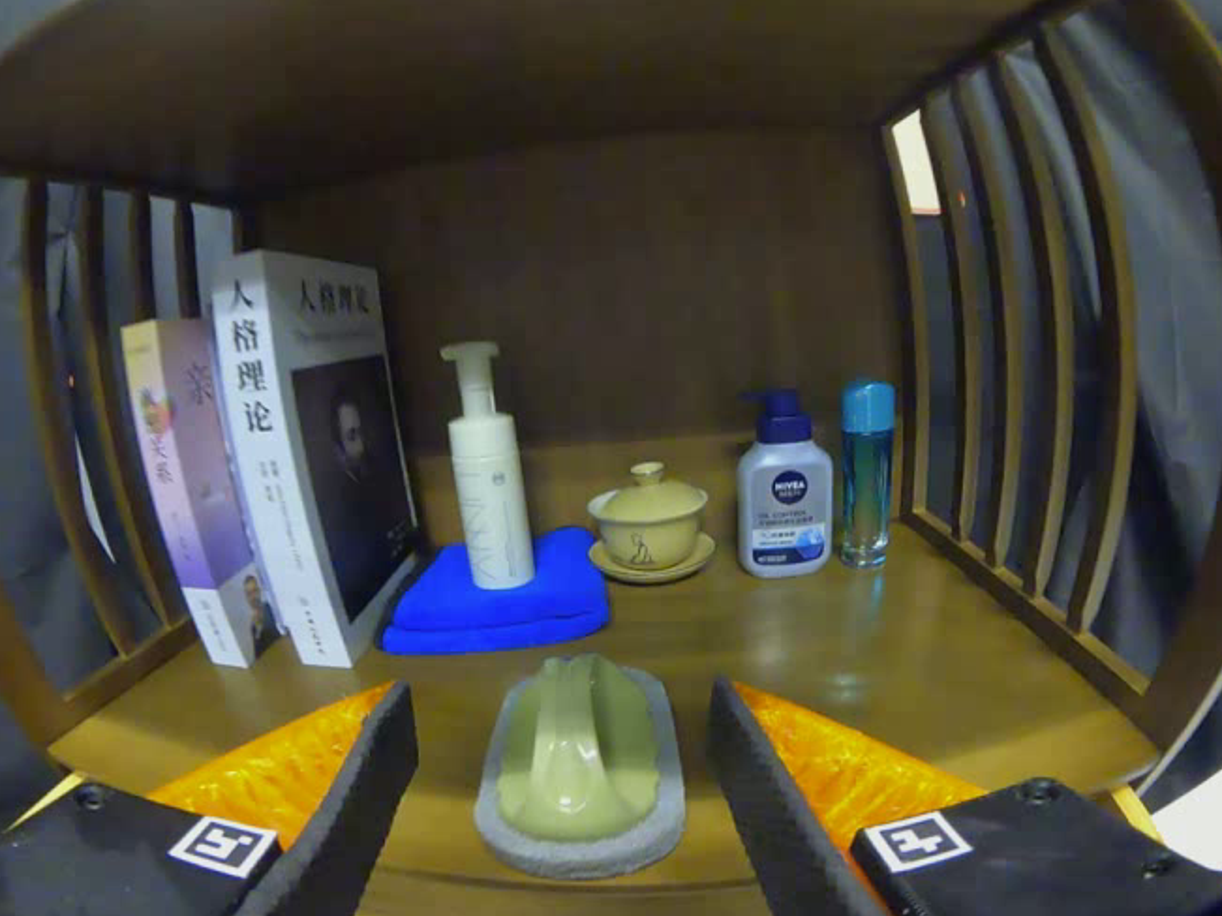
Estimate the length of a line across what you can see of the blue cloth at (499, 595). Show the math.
Real size: about 12.6 cm
Endpoints: (393, 612), (603, 579)
Size in the image = sqrt((603 - 393)^2 + (612 - 579)^2) = 213 px
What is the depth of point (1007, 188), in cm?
23.5
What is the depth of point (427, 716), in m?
0.268
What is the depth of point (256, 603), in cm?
33.0
